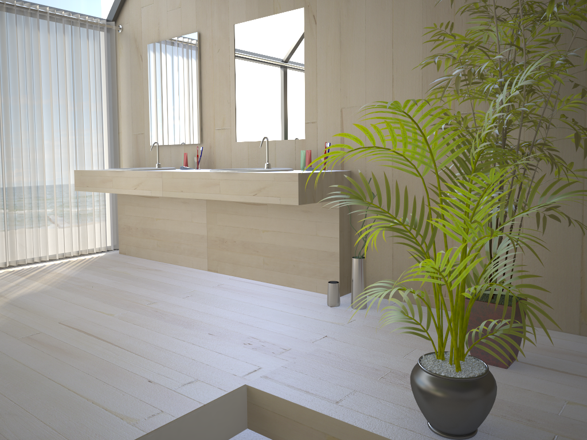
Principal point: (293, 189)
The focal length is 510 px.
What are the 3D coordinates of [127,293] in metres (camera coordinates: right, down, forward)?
(-1.07, 0.67, 3.26)

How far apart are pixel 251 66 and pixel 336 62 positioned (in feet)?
2.45

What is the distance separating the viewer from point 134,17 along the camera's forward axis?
4.51 m

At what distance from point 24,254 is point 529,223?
367 centimetres

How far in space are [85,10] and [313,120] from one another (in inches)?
500

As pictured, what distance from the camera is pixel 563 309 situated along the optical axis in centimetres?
245

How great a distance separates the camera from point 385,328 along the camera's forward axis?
8.33 feet

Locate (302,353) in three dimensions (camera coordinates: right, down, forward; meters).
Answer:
(0.04, 0.72, 2.23)

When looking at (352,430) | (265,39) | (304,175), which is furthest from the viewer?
(265,39)

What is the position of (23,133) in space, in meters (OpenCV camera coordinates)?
(-2.15, -0.45, 4.04)

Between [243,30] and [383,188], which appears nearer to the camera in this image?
[383,188]

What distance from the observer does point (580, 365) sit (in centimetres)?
207

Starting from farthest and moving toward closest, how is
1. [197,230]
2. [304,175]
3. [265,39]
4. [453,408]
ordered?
[197,230]
[265,39]
[304,175]
[453,408]

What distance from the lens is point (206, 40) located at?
394 cm

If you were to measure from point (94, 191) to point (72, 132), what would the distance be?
2.05 ft

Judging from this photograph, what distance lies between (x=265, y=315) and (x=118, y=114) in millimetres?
2839

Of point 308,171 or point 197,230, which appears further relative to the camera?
point 197,230

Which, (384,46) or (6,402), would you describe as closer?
(6,402)

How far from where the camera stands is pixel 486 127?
57.6 inches

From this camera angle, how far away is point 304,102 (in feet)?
11.1

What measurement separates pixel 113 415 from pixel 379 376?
3.22 feet

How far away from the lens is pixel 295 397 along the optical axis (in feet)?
5.96

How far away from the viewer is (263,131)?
362 centimetres
